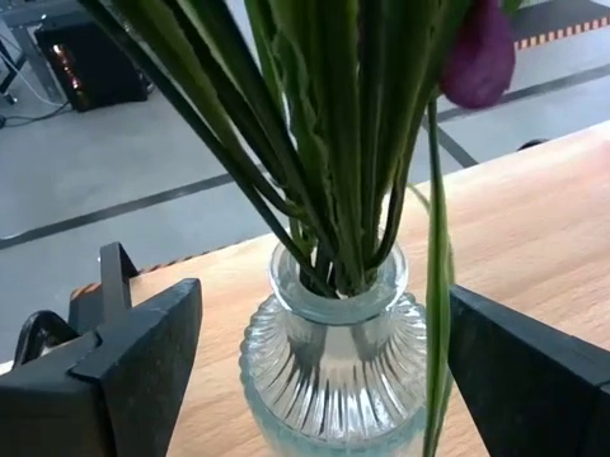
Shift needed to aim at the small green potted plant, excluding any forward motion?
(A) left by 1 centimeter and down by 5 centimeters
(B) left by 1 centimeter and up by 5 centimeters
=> (B) left by 1 centimeter and up by 5 centimeters
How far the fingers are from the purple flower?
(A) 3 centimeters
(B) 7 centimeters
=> (B) 7 centimeters
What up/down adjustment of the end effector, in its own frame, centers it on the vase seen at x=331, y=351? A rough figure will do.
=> down by 1 centimeter
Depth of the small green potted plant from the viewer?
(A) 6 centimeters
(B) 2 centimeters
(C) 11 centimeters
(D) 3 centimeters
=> (A) 6 centimeters
